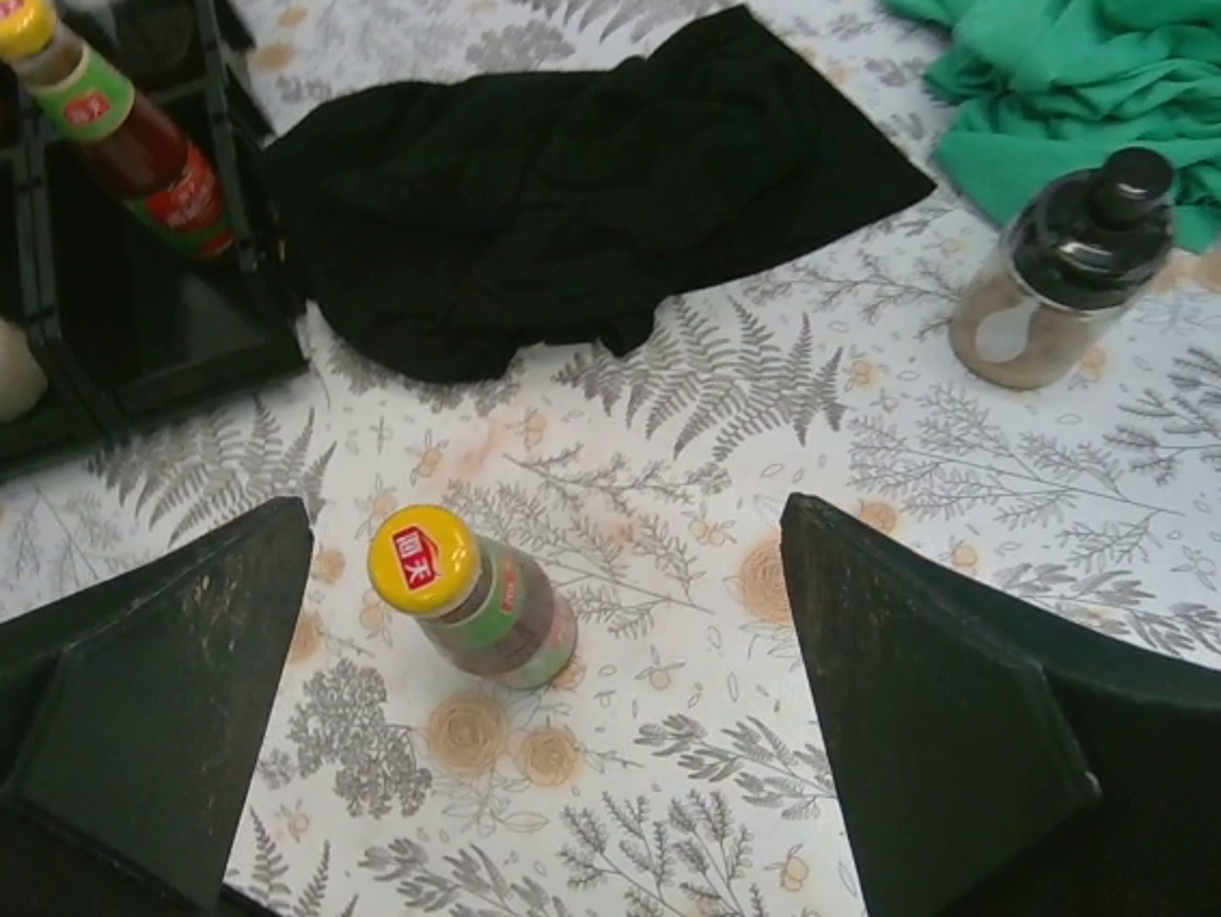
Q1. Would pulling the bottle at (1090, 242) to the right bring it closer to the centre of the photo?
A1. no

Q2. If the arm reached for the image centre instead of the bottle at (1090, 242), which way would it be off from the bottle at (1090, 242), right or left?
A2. left

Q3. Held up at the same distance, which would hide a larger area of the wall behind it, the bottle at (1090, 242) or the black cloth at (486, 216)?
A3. the black cloth

